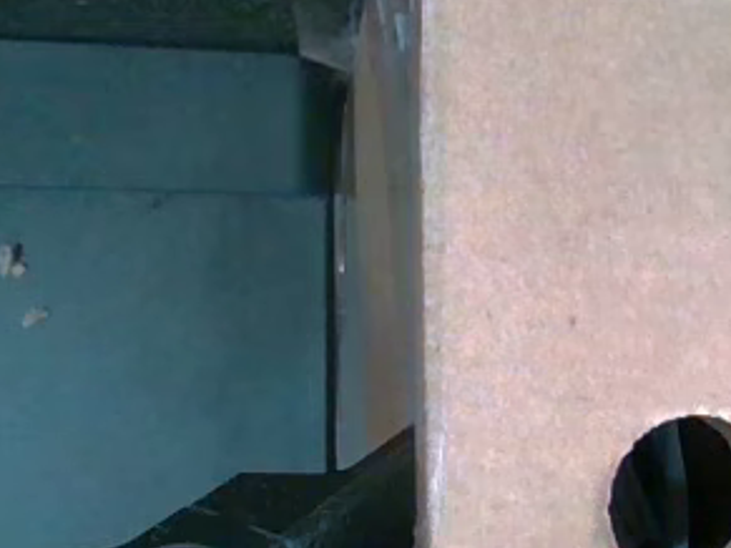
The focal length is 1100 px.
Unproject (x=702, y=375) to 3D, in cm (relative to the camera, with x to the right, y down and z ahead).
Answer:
(3.8, 1.1, 11.8)

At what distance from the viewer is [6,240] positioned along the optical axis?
13.36 inches

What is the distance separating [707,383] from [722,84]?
0.110 feet

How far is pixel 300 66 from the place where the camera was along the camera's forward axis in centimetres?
32.6

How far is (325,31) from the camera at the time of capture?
11.63 inches

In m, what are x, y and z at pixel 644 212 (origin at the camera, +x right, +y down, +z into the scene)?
(0.031, -0.007, 0.119)

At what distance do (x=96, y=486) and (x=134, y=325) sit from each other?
50 mm

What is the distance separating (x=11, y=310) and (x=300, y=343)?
0.084 metres

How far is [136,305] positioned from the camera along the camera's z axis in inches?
13.44

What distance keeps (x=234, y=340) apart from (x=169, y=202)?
4.5 centimetres

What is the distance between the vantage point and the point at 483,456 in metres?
0.116

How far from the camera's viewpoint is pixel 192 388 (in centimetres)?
34.3

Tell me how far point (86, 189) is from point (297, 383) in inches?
3.24

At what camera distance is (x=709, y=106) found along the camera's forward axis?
120mm

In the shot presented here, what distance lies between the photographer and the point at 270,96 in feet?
1.072

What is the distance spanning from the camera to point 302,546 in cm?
11.5

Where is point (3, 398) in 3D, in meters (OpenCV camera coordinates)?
(-0.105, 0.038, 0.340)
